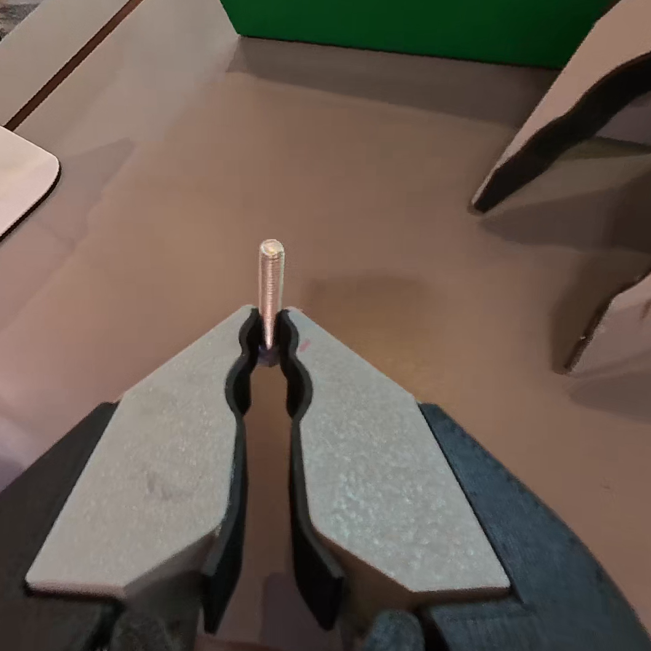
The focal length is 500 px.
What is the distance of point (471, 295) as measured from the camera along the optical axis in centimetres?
19.2

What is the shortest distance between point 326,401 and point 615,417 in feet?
0.345

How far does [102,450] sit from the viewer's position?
0.079 meters

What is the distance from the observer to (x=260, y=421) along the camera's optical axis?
185mm

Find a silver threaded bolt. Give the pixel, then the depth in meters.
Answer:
[270, 280], 0.117 meters

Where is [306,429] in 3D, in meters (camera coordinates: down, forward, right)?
(0.019, 0.089, -0.004)

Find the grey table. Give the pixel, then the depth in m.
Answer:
(320,161), 0.257 m

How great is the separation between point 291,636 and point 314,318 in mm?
114

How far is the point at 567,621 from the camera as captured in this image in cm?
6.2

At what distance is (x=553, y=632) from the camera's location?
6.1 centimetres

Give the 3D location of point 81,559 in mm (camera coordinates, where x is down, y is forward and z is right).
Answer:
(32, 62, -33)

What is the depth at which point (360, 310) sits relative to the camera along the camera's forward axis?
201 mm

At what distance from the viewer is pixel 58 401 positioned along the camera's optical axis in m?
0.216

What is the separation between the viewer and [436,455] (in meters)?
0.085
